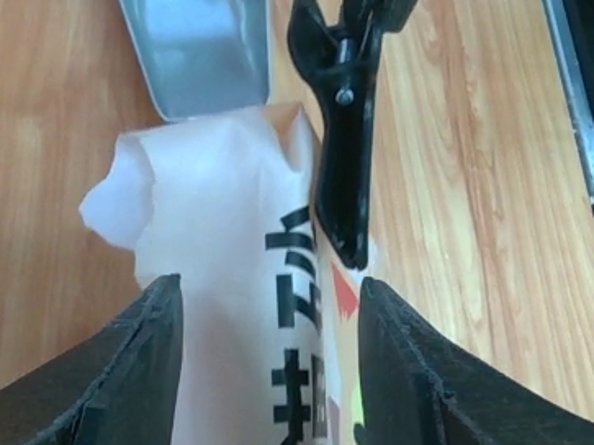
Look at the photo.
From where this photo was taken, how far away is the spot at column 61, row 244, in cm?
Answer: 33.1
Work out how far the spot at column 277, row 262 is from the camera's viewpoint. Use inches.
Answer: 5.9
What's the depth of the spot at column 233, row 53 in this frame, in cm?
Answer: 37.2
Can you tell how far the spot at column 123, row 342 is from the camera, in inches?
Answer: 4.1
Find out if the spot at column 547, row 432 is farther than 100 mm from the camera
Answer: nope
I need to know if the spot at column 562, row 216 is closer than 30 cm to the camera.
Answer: nope
